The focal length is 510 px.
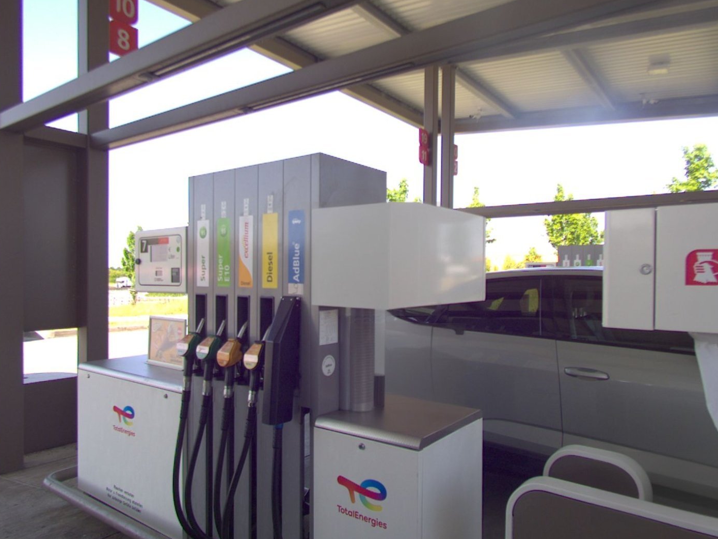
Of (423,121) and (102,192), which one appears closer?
(423,121)

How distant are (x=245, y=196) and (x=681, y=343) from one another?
90.7 inches

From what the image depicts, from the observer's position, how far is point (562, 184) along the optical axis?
23774 millimetres

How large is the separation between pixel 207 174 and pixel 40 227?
2524 millimetres

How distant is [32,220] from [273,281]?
3.10 meters

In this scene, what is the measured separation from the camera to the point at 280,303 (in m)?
2.33

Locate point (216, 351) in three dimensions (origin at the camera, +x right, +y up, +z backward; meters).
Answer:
(-3.03, -1.68, -10.77)

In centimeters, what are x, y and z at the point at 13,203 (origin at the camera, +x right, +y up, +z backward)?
(-265, 49, -385)

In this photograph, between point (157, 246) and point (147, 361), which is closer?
point (157, 246)

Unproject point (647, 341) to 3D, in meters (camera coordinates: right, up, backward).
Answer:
(1.56, -0.38, -2.84)

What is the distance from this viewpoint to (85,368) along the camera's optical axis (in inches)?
338

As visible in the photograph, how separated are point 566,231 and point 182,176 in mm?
23131

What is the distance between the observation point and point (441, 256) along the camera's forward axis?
6.12 ft

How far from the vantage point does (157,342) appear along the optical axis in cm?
1222

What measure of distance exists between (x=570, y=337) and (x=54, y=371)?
8.20 meters

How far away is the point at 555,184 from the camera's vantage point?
24.1 meters

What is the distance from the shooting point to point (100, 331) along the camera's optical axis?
4.41 m

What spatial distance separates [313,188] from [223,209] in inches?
25.7

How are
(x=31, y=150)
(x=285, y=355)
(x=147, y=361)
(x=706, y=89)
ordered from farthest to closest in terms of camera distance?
(x=285, y=355)
(x=147, y=361)
(x=31, y=150)
(x=706, y=89)

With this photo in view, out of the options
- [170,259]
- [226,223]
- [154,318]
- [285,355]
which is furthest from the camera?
[285,355]

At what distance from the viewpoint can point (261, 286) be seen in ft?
7.36

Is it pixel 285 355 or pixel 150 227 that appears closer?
pixel 150 227

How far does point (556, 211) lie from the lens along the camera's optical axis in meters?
8.90
